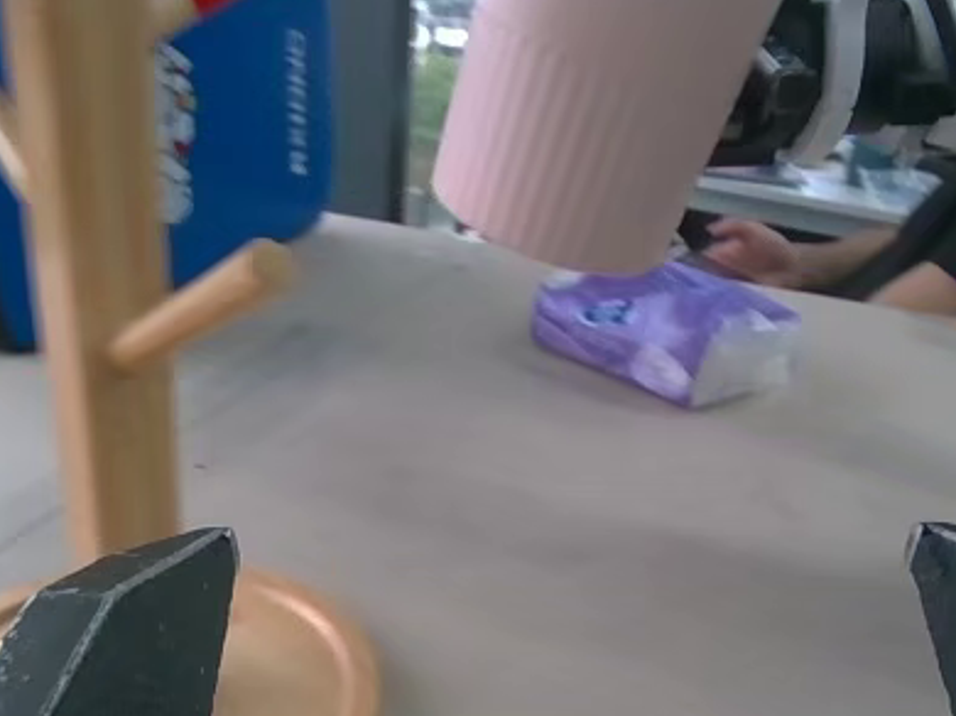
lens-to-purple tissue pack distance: 19.5 inches.
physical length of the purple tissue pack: 5.7 inches.
